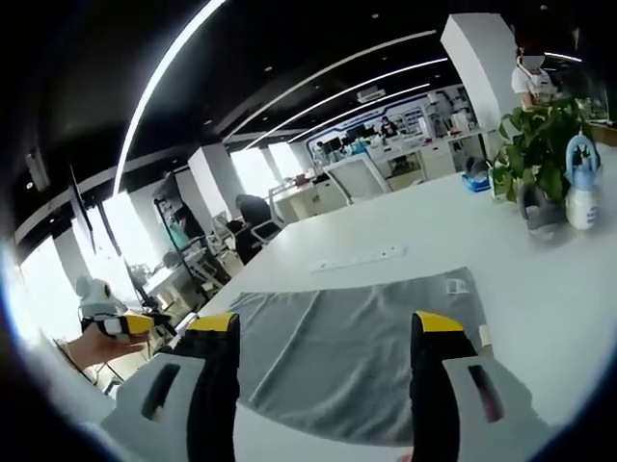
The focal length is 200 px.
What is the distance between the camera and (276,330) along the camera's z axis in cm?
42.2

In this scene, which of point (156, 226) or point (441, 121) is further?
point (156, 226)

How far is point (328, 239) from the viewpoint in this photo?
2.734ft

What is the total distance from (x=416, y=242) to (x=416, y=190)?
0.48 meters

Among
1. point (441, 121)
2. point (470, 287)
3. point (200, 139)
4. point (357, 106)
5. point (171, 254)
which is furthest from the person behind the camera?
point (357, 106)

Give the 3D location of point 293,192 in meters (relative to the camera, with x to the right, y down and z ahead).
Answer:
(-0.471, -0.574, 3.643)

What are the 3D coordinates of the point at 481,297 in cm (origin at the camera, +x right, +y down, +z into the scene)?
(28.3, 12.8, 25.5)

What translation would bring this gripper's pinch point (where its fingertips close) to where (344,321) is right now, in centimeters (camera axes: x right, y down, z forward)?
(3.9, 13.9, 24.4)

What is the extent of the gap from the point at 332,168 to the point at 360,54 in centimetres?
331.2

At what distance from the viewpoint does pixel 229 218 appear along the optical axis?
4.32m

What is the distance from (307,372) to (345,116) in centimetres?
713.8

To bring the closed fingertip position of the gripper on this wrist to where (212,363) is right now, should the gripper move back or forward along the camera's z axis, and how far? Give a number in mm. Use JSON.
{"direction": "back", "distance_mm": 72}

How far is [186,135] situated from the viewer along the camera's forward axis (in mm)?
3428

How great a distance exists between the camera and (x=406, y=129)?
18.606 feet

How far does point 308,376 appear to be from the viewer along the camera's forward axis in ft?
0.90

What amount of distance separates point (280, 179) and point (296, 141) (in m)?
1.66

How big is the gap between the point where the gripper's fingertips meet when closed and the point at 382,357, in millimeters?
220

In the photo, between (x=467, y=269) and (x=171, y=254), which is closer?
(x=467, y=269)

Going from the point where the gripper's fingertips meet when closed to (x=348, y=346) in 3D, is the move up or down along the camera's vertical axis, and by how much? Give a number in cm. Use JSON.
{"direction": "down", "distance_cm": 16.0}

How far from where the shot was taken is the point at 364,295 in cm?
42.2

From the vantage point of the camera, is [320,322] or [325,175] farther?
[325,175]

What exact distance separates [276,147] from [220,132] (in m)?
2.10

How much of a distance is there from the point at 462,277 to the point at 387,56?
496.8 centimetres

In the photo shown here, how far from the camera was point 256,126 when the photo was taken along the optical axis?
16.959 feet

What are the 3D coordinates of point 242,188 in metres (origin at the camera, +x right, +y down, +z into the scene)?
(-1.954, -0.925, 4.851)

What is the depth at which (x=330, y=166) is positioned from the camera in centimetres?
135.4

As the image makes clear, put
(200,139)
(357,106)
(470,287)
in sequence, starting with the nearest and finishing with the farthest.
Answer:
1. (470,287)
2. (200,139)
3. (357,106)
